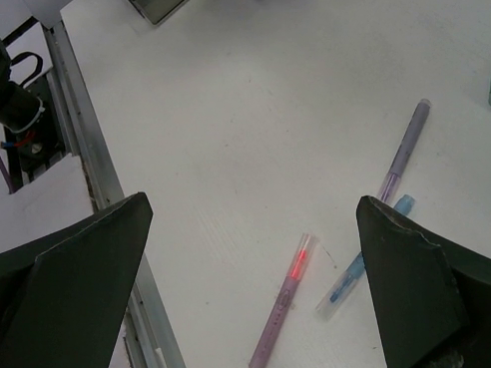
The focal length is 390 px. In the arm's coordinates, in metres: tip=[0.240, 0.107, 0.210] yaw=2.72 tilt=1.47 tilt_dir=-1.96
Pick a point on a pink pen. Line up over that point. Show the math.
Pink pen: at (307, 242)
Spot straight below the gripper: (351, 310)
Gap right in the picture ≈ -0.030 m
Gap up in the picture ≈ 0.058 m
Picture right, in the arm's axes = (cos(yaw), sin(yaw)) = (cos(2.72), sin(2.72)) = (-0.912, 0.409)
Picture up, in the arm's axes = (-sin(yaw), cos(yaw)) = (-0.409, -0.912)
Move = gap right × picture right + gap up × picture up = -0.030 × (-0.912, 0.409) + 0.058 × (-0.409, -0.912) = (0.004, -0.065) m
Target = tip + move = (0.240, 0.107) + (0.004, -0.065) = (0.244, 0.042) m
Length of the move = √(0.004² + (-0.065)²) = 0.065 m
Lined up before moving (within 0.02 m)? 0.065 ≥ 0.02, so no
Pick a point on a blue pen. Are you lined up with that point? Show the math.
Blue pen: at (347, 280)
Spot straight below the gripper: (351, 310)
Gap right in the picture ≈ 0.001 m
Gap up in the picture ≈ 0.021 m
Picture right, in the arm's axes = (cos(yaw), sin(yaw)) = (cos(2.72), sin(2.72)) = (-0.912, 0.409)
Picture up, in the arm's axes = (-sin(yaw), cos(yaw)) = (-0.409, -0.912)
Move = gap right × picture right + gap up × picture up = 0.001 × (-0.912, 0.409) + 0.021 × (-0.409, -0.912) = (-0.010, -0.019) m
Target = tip + move = (0.240, 0.107) + (-0.010, -0.019) = (0.230, 0.088) m
Length of the move = √((-0.010)² + (-0.019)²) = 0.021 m
Lined up (within 0.02 m)? 0.021 ≥ 0.02, so no
